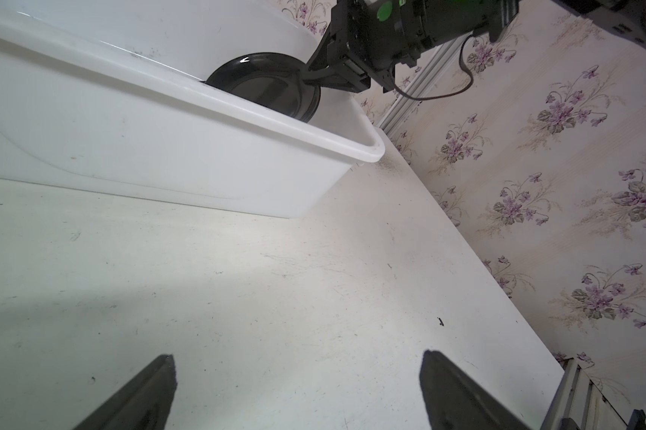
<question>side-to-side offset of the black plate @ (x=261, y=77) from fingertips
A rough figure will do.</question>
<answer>Left: 2 inches.</answer>
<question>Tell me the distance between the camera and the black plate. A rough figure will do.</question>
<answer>14 inches.</answer>
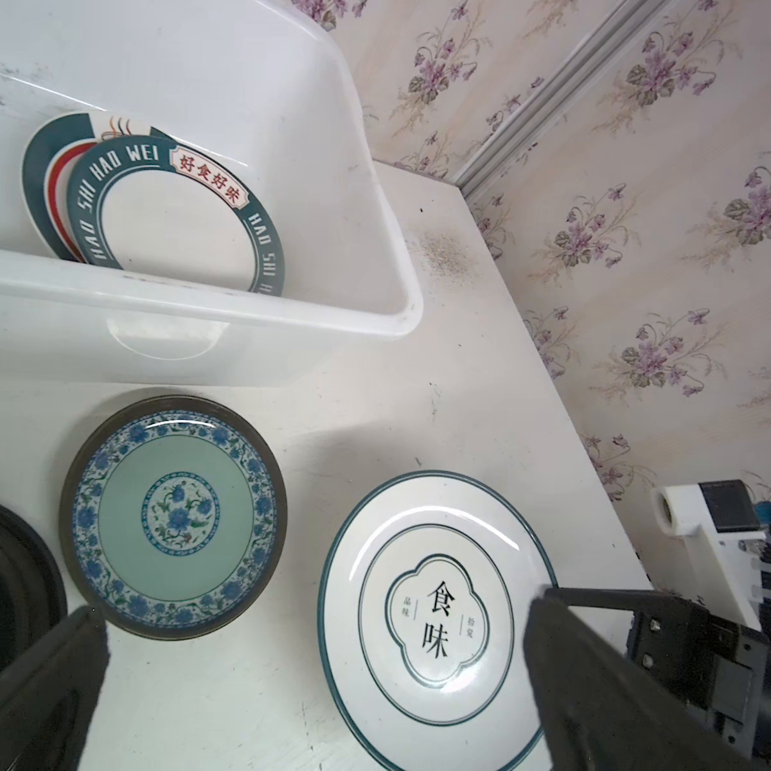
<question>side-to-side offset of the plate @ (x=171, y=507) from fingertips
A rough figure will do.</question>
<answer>Left: 4 inches.</answer>
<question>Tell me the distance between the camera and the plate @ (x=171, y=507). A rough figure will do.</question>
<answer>12 inches.</answer>
